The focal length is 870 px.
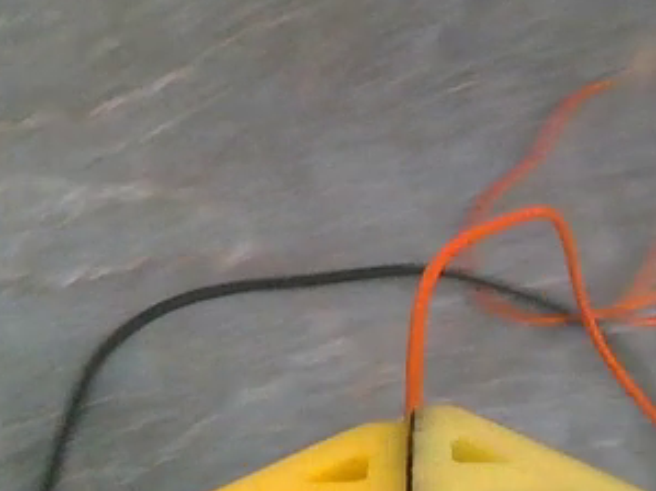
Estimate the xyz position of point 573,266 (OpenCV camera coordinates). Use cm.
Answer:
(7.8, 0.7, 26.9)

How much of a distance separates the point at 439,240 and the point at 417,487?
0.613ft

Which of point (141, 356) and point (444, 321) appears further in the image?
point (444, 321)

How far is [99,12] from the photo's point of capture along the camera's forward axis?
0.243 meters

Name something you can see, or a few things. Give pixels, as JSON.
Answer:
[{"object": "black cable", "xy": [207, 292]}, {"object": "orange cable", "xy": [420, 312]}]

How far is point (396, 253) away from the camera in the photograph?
0.836ft

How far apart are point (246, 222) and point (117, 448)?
6.6 cm

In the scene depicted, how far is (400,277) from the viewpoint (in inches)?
9.99

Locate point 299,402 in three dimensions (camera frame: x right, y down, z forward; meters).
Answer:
(-0.007, 0.041, 0.240)

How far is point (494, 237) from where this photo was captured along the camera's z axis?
0.866 feet

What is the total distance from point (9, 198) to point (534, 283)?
0.151 metres

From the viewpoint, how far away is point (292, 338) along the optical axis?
0.796 ft

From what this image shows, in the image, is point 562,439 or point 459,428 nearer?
point 459,428

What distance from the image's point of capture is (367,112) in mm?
259

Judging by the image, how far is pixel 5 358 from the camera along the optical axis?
0.733ft

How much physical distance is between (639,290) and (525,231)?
44mm

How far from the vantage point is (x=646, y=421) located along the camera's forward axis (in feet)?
0.878

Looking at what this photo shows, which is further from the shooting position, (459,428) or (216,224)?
(216,224)
